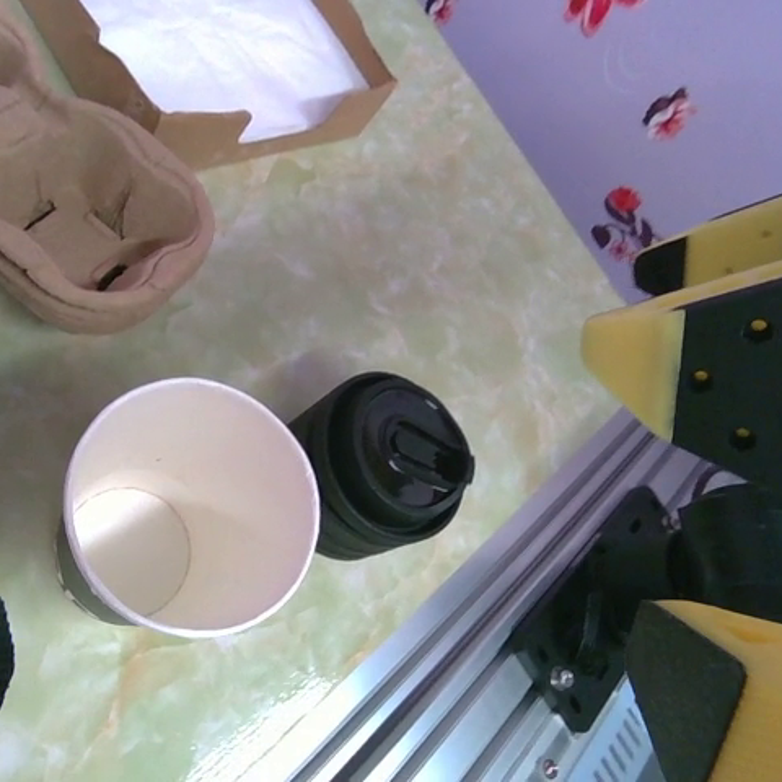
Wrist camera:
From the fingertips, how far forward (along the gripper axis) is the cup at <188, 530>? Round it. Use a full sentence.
Along the gripper's pointing direction, the cup at <188, 530> lies ahead of the fingertips by 7 in.

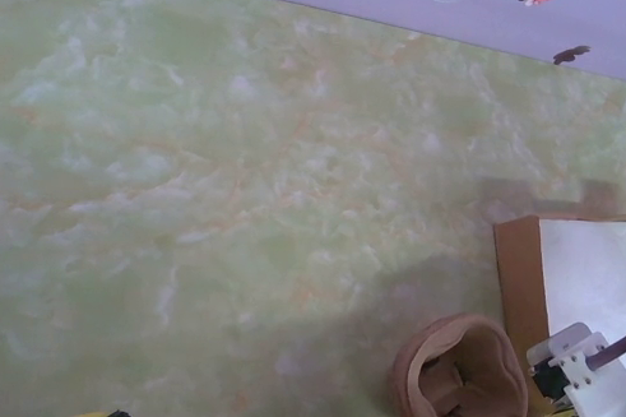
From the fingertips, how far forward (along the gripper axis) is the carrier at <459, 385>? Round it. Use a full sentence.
Along the gripper's pointing direction, the carrier at <459, 385> lies ahead of the fingertips by 10 in.

